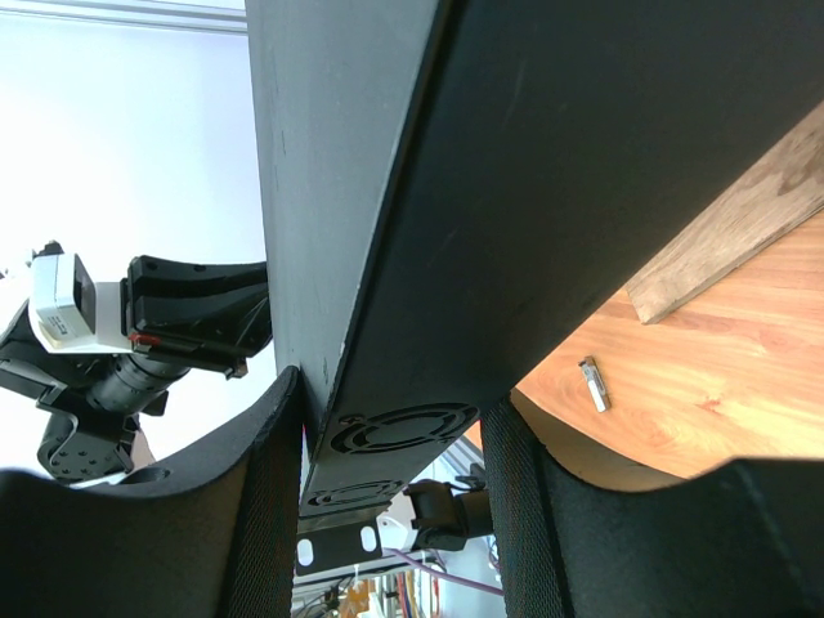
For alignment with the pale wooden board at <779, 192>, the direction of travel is right.
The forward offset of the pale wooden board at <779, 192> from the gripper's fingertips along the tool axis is 0.170 metres.
